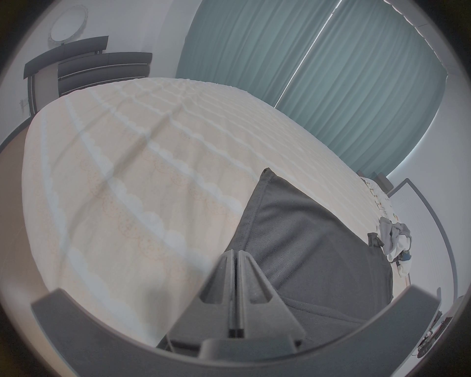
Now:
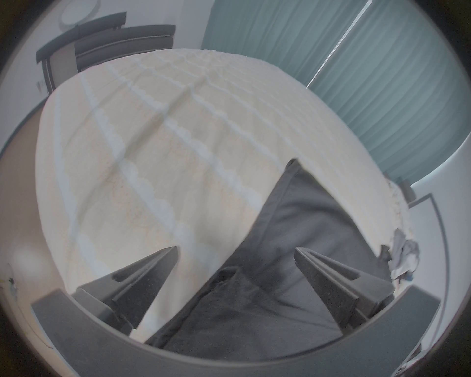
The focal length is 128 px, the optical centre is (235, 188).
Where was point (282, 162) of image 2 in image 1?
[257, 173]
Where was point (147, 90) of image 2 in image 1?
[129, 117]
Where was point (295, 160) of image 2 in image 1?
[268, 169]
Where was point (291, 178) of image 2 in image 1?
[266, 185]
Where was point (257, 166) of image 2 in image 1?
[234, 178]
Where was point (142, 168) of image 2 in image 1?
[130, 185]
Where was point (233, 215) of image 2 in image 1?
[218, 220]
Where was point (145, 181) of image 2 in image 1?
[134, 196]
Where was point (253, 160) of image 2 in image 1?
[230, 173]
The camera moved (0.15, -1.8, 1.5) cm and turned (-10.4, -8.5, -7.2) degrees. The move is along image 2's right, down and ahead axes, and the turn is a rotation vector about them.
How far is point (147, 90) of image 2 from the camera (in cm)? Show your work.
In image 1: (129, 117)
Lens distortion: too large to triangulate
Estimated depth ≈ 15.9 cm
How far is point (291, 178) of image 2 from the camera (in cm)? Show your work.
In image 1: (266, 185)
Lens distortion: small
With the camera's turn undone = (266, 185) rotated by (10.4, 8.5, 7.2) degrees = (289, 166)
Disparity in y = 166 - 178 = -12 px
Pixels from centre = 166 - 188 = -22 px
Depth = (focal length * move down - pixels from centre * move ahead) / disparity = (128 * (-1.8) - (-22) * 1.5) / (-12) = (-230.4 - (-33)) / (-12) = -197.4 / (-12) = 16.4 cm
